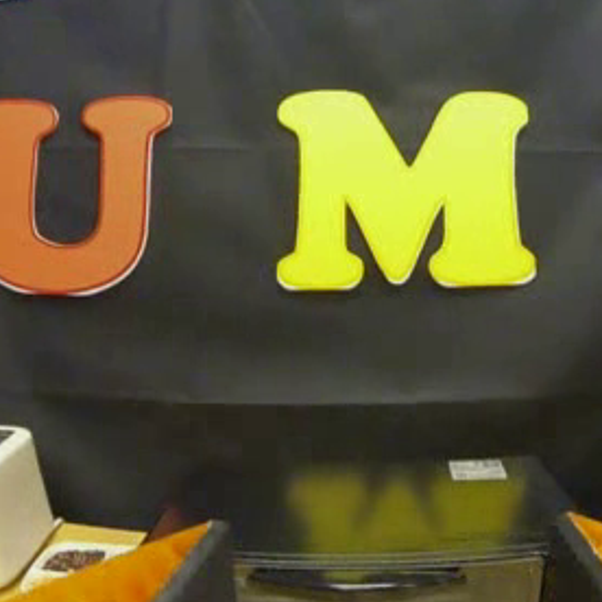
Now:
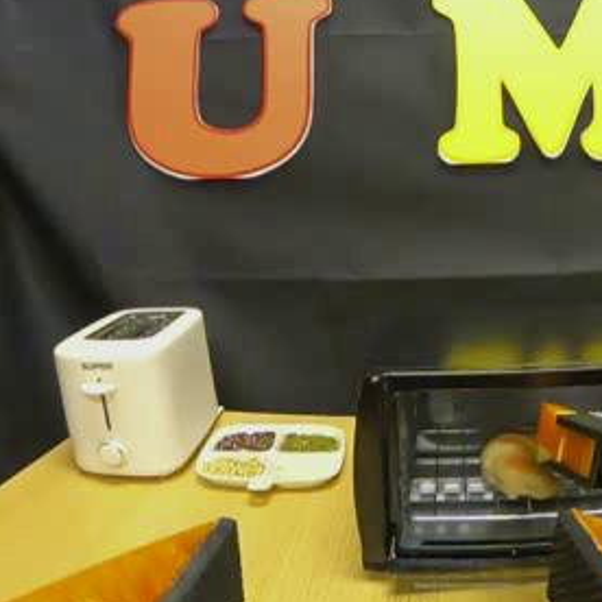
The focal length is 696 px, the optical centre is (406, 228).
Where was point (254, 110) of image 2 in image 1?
[89, 224]
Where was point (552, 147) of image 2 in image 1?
[398, 273]
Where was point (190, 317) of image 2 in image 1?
[19, 438]
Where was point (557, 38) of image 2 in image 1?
[408, 154]
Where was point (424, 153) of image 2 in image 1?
[262, 278]
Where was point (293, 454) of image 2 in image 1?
hidden
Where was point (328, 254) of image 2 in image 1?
[159, 376]
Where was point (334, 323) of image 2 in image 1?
[167, 446]
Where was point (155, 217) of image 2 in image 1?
out of view
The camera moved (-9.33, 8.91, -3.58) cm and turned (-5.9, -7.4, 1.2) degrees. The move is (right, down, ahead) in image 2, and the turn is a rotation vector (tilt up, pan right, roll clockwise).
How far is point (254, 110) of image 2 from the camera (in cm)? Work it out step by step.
Same point in image 1: (89, 224)
Lens distortion: too large to triangulate
Estimated depth ≈ 88.2 cm
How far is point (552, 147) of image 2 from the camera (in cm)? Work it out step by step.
Same point in image 1: (398, 273)
Lens distortion: too large to triangulate
Estimated depth ≈ 87.7 cm
